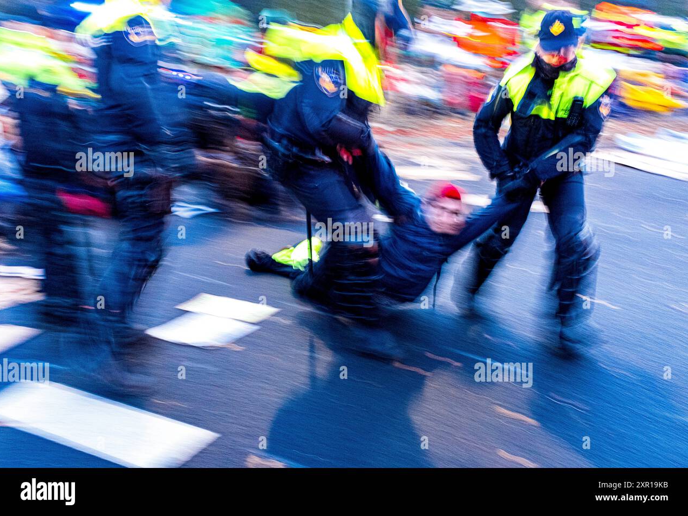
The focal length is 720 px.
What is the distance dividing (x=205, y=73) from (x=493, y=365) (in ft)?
12.5

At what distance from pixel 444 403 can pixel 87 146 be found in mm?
2119

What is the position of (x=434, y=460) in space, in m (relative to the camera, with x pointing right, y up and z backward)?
(0.39, -0.88, -3.14)

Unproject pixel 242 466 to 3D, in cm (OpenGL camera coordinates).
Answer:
(-43, -88, -305)

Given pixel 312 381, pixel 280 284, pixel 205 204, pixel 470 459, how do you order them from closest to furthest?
pixel 470 459 → pixel 312 381 → pixel 280 284 → pixel 205 204

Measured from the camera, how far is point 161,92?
3430mm

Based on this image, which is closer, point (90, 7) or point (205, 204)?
point (90, 7)

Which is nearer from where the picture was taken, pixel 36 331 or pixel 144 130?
pixel 144 130

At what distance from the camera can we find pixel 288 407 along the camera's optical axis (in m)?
3.49

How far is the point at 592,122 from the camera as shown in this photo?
384cm

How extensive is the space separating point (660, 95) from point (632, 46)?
286cm

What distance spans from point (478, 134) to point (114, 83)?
2.03m

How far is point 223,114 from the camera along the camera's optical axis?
19.6ft

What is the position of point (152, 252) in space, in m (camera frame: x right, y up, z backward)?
(-0.94, 0.03, -3.57)

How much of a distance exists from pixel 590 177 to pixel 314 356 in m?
5.18

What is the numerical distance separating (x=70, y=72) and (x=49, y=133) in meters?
0.30

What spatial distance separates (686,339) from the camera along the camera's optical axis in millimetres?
4362

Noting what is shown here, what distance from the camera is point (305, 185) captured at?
12.5 ft

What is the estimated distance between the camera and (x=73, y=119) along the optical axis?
3.40m

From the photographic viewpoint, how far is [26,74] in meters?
3.28

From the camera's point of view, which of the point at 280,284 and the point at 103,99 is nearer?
the point at 103,99

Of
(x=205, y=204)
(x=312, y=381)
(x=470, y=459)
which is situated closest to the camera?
(x=470, y=459)
